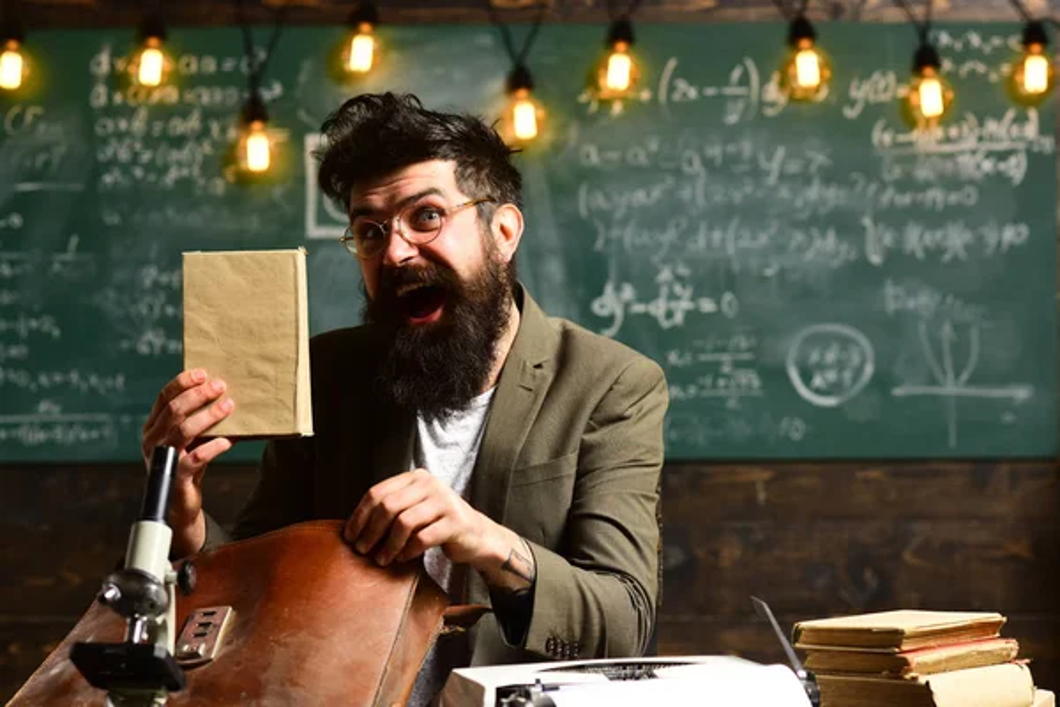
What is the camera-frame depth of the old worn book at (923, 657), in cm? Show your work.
Edge pixels: (804, 665), (1017, 654)
Actual size across the line of sight ≈ 26.4 cm
Size in the image = √((1017 − 804)² + (665 − 654)²) = 213 px
Focal length ≈ 1260 px
Depth = focal length × actual size ÷ size in the image = 1260 × 26.4 ÷ 213 = 156.2 cm
